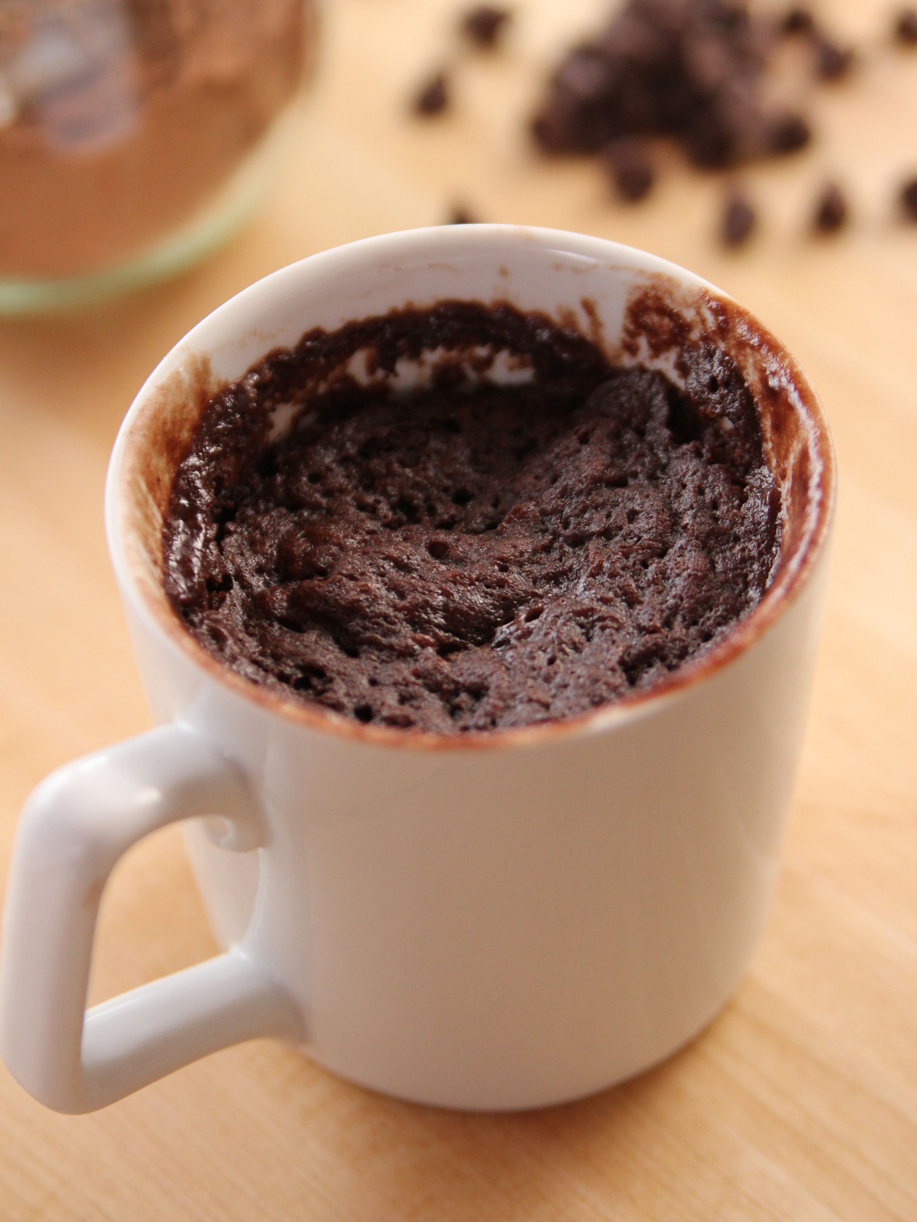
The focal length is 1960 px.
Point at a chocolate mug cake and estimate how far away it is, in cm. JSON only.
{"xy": [467, 521], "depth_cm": 24.2}
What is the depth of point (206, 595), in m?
0.227
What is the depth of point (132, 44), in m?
0.302
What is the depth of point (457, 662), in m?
0.223
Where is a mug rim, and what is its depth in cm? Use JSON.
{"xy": [521, 733], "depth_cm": 19.3}
